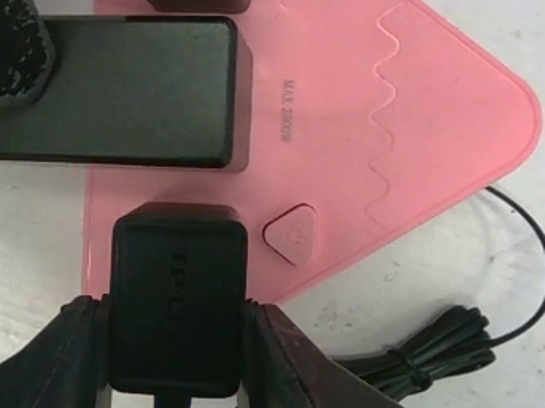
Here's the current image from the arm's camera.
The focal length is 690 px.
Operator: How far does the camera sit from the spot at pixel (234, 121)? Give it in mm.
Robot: 139mm
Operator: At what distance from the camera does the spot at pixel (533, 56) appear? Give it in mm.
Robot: 238mm
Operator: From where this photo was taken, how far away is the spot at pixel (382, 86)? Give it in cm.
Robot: 17.8cm
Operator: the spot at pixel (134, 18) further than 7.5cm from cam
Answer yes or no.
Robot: yes
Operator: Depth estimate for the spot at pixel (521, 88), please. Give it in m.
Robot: 0.176m
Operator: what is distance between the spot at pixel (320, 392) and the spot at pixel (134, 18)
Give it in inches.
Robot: 3.3in
